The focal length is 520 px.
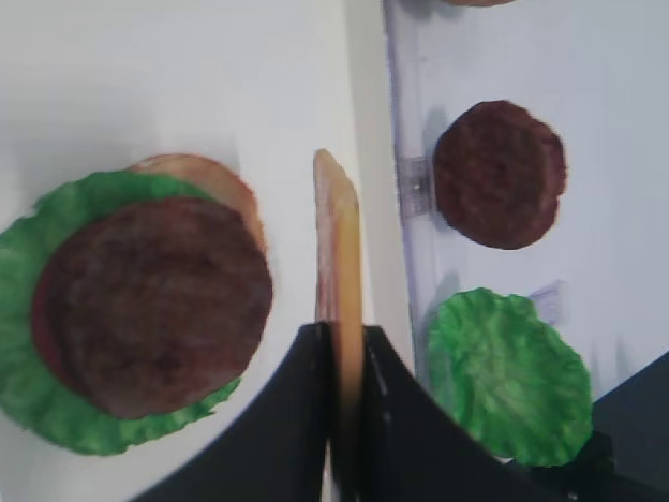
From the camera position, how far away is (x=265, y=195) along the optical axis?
28.4 cm

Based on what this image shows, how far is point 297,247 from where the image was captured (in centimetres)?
29.8

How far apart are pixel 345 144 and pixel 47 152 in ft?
0.510

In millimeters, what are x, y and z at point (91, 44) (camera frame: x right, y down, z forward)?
(-108, -92, 232)

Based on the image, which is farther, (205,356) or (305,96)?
(305,96)

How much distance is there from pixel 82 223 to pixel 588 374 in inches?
10.68

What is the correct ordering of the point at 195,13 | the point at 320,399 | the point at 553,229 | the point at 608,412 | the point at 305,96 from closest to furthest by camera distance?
1. the point at 320,399
2. the point at 195,13
3. the point at 305,96
4. the point at 553,229
5. the point at 608,412

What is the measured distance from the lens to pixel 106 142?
23.9 centimetres

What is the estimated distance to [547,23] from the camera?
0.403 m

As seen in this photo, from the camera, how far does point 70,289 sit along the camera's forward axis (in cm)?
20.2

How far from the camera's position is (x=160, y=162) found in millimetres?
237

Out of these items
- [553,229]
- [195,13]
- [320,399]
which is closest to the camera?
[320,399]

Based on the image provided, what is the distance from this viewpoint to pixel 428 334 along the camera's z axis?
35.9cm

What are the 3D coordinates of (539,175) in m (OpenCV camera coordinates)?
(0.111, -0.041, 0.283)

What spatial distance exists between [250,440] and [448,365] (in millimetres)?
301

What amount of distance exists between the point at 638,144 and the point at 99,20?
0.472 meters

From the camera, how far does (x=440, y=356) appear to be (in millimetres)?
357

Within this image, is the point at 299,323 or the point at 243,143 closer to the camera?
the point at 243,143

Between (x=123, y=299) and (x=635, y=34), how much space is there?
1.616ft

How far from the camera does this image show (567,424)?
31.5cm

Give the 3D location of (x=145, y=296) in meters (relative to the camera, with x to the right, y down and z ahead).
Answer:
(-0.076, 0.018, 0.214)

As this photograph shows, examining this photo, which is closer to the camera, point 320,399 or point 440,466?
point 440,466

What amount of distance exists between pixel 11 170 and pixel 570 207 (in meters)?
0.405
